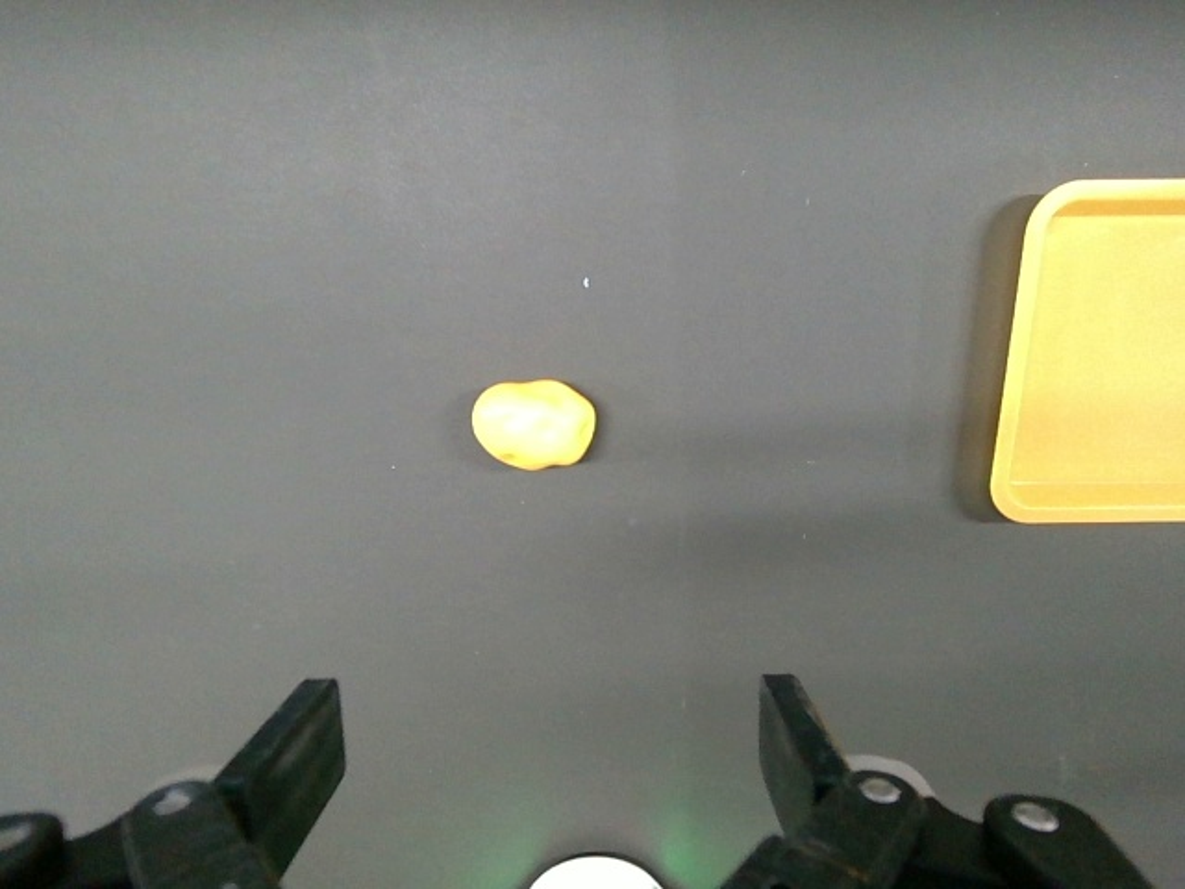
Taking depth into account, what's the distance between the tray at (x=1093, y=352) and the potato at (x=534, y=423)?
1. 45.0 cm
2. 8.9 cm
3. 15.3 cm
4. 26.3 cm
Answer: 1. 45.0 cm
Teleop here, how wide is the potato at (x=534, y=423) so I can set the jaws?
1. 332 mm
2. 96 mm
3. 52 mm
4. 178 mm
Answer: 2. 96 mm
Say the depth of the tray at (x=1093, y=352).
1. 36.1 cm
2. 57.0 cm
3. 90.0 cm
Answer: 2. 57.0 cm
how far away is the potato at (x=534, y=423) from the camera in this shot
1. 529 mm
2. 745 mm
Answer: 1. 529 mm
